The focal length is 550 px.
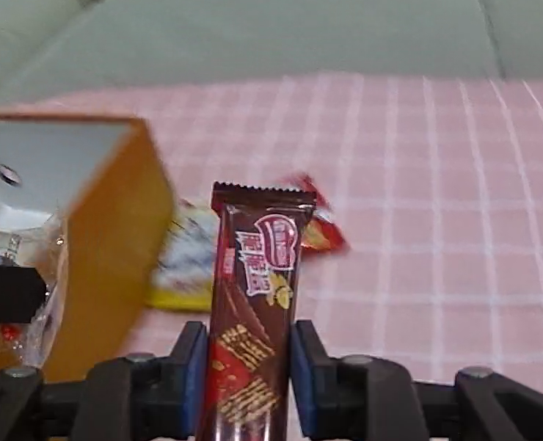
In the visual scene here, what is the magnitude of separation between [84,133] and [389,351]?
0.266 m

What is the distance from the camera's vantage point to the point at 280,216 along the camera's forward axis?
0.496 feet

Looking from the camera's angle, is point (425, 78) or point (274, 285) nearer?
point (274, 285)

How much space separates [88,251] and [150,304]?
8.4 cm

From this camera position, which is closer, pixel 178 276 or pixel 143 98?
pixel 178 276

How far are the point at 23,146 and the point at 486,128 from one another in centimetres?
41.8

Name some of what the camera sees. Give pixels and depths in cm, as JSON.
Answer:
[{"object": "box", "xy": [112, 254], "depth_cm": 34.1}, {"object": "brown chocolate wafer bar", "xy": [259, 268], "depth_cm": 14.4}]

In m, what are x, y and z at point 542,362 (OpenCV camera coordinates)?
(0.170, 0.089, 0.306)

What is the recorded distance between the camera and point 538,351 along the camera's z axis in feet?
1.023

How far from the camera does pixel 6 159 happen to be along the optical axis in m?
0.449

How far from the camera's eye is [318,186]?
459mm

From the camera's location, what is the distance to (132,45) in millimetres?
748

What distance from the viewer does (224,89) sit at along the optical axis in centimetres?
61.0

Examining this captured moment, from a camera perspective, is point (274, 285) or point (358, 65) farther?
point (358, 65)

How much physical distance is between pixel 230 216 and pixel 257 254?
1.4 cm

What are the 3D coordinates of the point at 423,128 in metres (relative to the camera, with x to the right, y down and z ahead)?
(0.144, -0.087, 0.500)

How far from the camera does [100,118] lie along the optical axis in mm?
375

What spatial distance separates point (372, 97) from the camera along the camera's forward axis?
55.6 cm
